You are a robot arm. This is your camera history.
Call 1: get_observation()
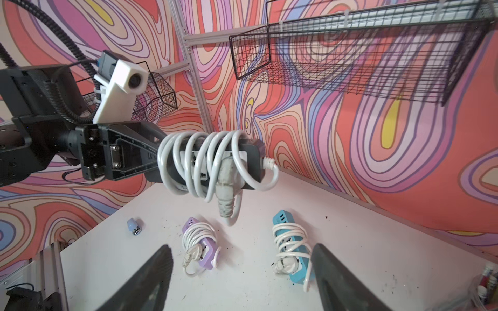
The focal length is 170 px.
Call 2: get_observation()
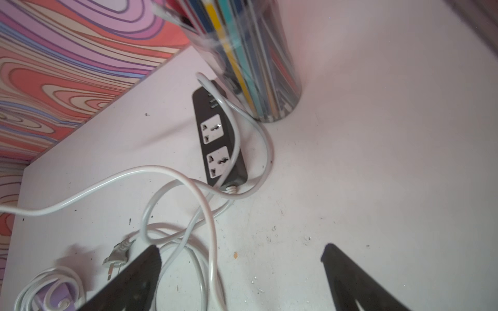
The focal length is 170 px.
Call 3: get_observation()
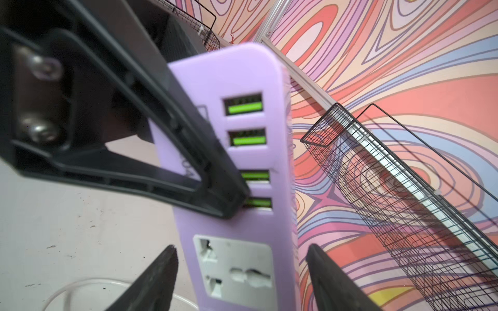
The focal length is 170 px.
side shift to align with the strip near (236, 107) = left: 0.2cm
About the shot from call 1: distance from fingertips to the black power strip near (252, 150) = 10.5cm
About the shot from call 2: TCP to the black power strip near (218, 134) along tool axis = 17.9cm
